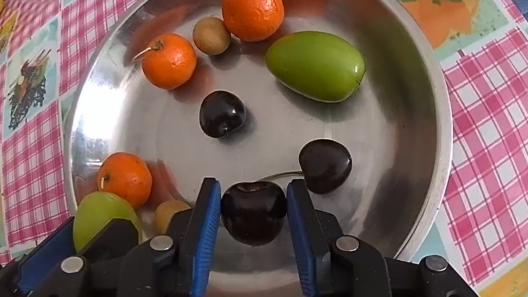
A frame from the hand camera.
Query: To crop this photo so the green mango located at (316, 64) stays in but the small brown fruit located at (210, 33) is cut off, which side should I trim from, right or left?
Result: Left
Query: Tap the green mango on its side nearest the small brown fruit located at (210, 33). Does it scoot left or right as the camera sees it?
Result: Right
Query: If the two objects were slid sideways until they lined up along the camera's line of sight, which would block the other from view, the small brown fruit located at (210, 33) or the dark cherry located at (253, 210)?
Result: The dark cherry
